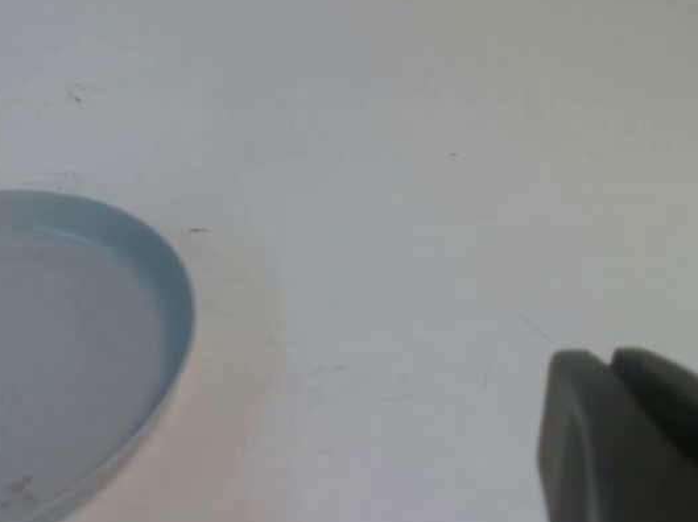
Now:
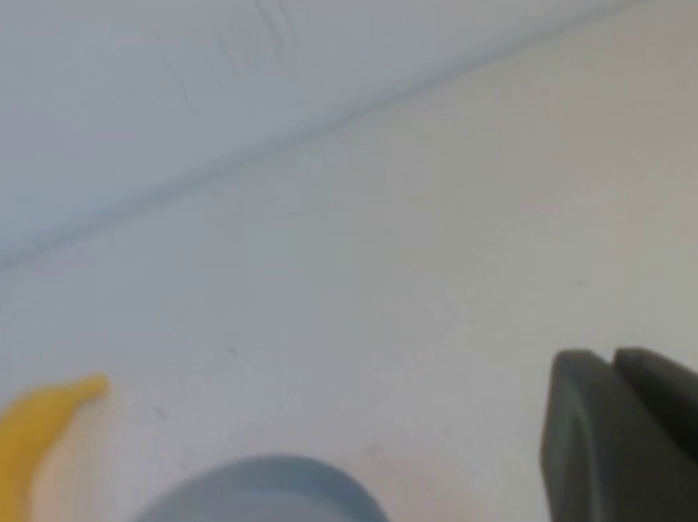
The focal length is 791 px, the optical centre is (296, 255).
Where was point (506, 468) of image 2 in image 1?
[326, 281]
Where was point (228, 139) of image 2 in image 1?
out of view
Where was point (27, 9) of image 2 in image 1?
out of view
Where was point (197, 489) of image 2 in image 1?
out of view
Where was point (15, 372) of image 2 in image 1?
out of view
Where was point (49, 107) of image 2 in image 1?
out of view
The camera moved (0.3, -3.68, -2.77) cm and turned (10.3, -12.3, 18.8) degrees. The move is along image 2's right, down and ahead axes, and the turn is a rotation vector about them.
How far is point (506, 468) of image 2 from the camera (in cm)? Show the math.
Same point in image 1: (326, 281)
Lens distortion: small
Without the rotation = (326, 281) rotated by (-10.3, 12.3, -18.8) degrees = (531, 386)
Disparity in y = 386 - 468 = -82 px
Pixels from centre = 386 - 255 = 131 px
Depth = (focal length * move down - pixels from centre * move ahead) / disparity = (791 * (-3.68) - 131 * (-2.77)) / (-82) = (-2910.88 - (-362.87)) / (-82) = -2548.01 / (-82) = 31.1 cm
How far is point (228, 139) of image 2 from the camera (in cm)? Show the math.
Same point in image 1: out of view, so can't triangulate
Depth ~ 60.3 cm
